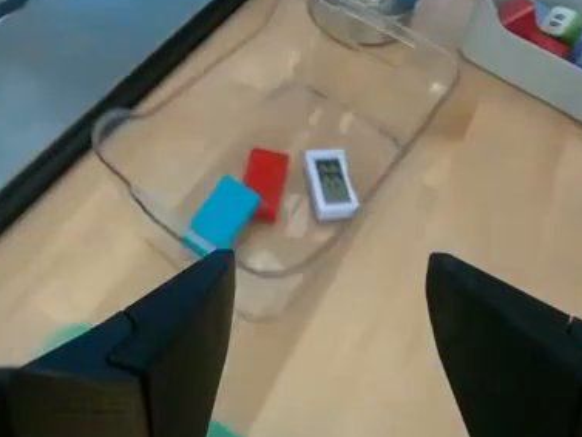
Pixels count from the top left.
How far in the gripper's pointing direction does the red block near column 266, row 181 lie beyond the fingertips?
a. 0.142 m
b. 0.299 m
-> b.
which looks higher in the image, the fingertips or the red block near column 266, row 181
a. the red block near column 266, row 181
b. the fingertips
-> a.
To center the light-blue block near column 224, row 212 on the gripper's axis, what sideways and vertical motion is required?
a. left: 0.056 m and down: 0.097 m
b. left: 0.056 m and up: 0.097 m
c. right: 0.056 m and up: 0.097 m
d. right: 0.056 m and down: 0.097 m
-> a.
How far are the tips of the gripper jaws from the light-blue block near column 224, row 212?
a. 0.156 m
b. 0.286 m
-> b.
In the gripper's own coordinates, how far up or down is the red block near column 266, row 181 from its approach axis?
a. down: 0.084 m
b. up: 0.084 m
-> a.
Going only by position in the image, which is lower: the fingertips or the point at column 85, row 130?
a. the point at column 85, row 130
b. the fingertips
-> b.
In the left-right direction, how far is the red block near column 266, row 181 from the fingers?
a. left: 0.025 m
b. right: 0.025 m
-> a.
